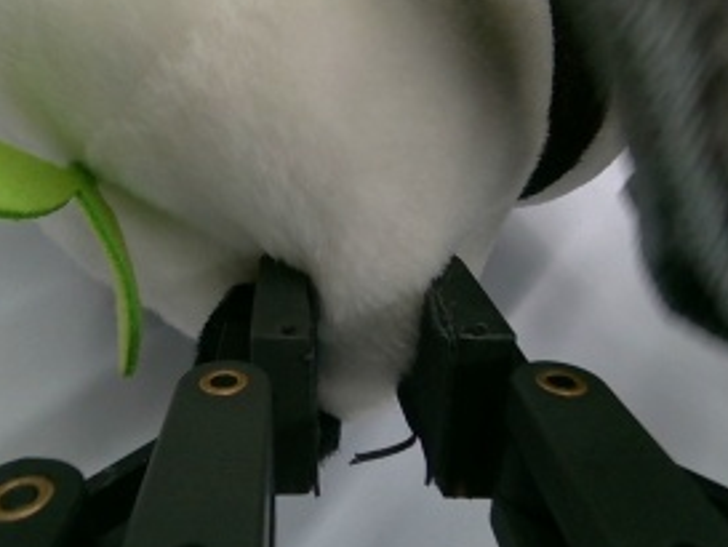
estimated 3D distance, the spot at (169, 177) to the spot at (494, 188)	5.1 cm
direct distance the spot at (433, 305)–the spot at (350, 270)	1.3 cm
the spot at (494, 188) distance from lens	9.5 cm
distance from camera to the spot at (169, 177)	8.5 cm
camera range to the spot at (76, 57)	7.6 cm
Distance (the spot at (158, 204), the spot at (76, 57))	2.5 cm
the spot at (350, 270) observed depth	8.8 cm
